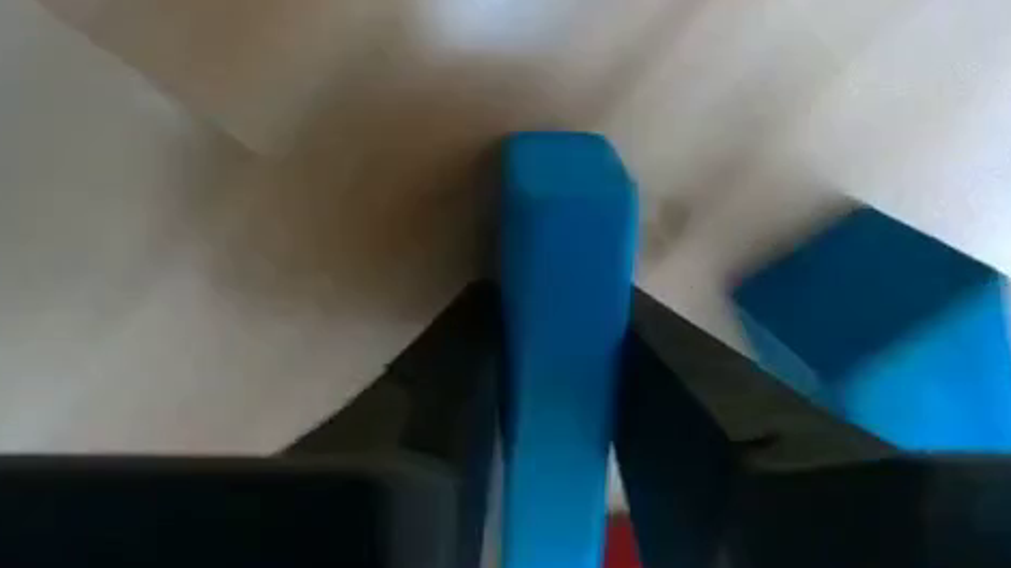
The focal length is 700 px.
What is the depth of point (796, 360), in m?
0.099
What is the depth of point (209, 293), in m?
0.098
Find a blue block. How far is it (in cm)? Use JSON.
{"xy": [564, 310], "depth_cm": 8.0}
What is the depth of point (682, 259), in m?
0.118
